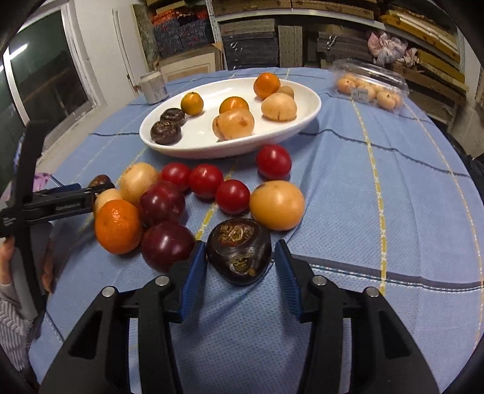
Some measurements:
Input: Give an estimate of the distance between the larger dark chestnut @ 239,248 and the white oval plate @ 194,128. In cm, please.
Output: 20.1 cm
Input: How wide do my fingers need to spread to hold the larger dark chestnut @ 239,248 (cm)?
Output: 4.1 cm
Input: Please tell me the depth of the larger dark chestnut @ 239,248 as seen from the camera. In cm, please.
Output: 11.0 cm
Input: Determine whether the orange fruit @ 118,229 or the white oval plate is closer to the camera.
Output: the orange fruit
